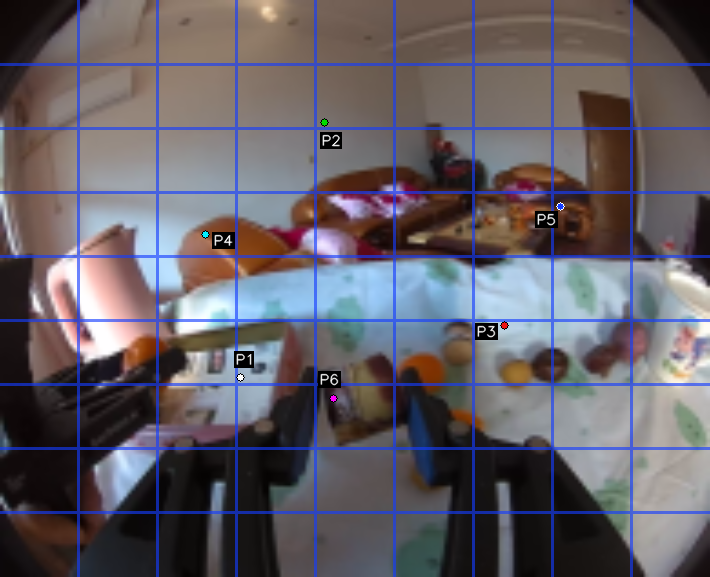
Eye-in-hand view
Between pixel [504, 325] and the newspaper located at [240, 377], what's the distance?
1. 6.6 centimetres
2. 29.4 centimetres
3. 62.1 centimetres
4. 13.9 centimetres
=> 2
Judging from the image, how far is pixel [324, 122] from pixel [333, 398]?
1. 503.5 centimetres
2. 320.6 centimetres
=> 2
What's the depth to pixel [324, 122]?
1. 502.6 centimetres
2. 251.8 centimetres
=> 2
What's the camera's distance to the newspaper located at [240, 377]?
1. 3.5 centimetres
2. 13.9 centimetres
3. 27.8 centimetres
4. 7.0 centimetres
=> 3
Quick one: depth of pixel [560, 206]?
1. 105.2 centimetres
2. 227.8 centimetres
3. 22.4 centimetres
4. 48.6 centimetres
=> 2
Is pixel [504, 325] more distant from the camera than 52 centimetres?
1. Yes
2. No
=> 2
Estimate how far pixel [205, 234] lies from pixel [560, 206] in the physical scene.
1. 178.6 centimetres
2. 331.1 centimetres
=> 2
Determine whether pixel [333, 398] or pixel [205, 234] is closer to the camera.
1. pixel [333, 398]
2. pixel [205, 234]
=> 1
